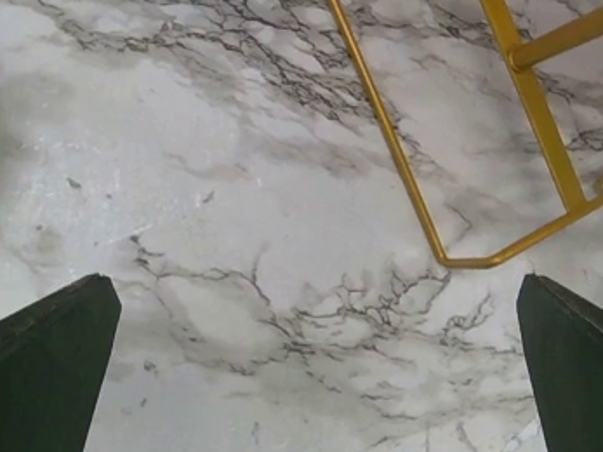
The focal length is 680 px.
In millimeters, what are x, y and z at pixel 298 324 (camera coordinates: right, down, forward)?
(-1, 44, 308)

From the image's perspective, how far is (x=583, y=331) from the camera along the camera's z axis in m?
0.11

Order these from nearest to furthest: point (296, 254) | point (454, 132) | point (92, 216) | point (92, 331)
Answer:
point (92, 331) → point (92, 216) → point (296, 254) → point (454, 132)

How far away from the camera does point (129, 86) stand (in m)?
0.30

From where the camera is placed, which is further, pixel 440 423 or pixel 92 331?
pixel 440 423

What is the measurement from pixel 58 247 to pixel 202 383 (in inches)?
3.24

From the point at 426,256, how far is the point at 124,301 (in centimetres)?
13.9

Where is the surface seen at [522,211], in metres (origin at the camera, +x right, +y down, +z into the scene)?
(0.113, -0.008, 0.341)

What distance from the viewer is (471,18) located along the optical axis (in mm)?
341

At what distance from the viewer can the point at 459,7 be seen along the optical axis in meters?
0.34

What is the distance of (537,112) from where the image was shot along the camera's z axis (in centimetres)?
29.2

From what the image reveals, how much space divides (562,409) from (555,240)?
24.1cm

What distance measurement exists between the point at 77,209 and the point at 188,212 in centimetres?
4.5

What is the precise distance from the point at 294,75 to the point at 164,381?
14.7cm

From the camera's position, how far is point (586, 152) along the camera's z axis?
1.158 feet

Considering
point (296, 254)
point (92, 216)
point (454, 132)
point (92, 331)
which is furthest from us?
point (454, 132)

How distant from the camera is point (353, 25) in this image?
1.065 ft

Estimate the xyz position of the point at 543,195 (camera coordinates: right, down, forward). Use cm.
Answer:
(12.5, -1.6, 34.5)

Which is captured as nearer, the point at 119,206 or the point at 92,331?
the point at 92,331

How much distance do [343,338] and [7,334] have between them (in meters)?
0.22

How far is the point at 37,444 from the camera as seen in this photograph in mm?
115

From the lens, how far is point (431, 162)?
33.0 cm

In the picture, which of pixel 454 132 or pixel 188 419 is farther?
pixel 454 132
